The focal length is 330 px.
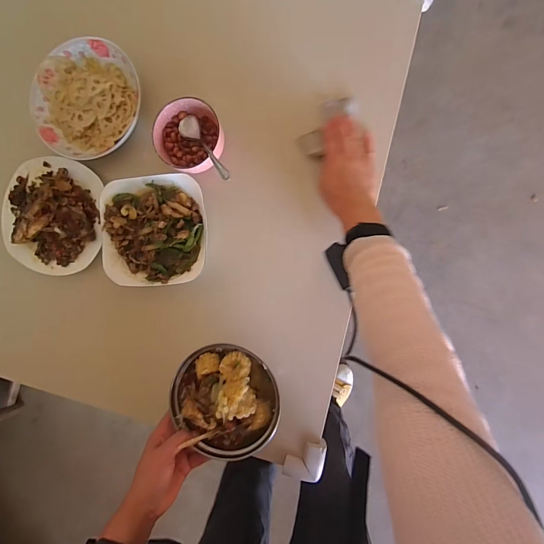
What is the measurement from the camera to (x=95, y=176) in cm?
56.4

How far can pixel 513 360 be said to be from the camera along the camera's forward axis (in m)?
1.111

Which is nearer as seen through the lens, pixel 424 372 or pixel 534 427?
pixel 424 372

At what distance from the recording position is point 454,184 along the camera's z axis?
114.5cm

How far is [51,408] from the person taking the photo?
1.426 metres

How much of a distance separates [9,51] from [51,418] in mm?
1401

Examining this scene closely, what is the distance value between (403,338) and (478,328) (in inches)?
39.10

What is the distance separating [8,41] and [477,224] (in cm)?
139.0

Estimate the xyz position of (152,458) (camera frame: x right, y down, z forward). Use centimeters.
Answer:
(-14.7, 23.0, 40.8)

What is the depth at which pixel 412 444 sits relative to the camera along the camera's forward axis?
0.798 feet

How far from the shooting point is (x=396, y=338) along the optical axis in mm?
308

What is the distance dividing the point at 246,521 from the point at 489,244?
1.119 metres

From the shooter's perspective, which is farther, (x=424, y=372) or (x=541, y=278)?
(x=541, y=278)

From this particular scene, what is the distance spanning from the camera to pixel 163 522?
98.4cm

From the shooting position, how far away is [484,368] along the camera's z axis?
1096 mm

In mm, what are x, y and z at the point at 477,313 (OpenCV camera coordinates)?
(690, 141, 1110)

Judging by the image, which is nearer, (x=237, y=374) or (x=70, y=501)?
(x=237, y=374)

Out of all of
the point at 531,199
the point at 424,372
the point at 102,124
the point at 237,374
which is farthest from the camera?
the point at 531,199

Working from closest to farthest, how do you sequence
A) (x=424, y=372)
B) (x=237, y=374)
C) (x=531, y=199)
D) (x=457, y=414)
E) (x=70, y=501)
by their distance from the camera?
(x=457, y=414) → (x=424, y=372) → (x=237, y=374) → (x=531, y=199) → (x=70, y=501)

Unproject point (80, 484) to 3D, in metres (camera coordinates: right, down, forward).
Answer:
(-0.910, 1.010, 1.571)

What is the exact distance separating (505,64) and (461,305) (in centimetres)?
82.6

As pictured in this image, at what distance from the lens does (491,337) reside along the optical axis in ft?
3.660

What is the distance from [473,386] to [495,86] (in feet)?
3.319
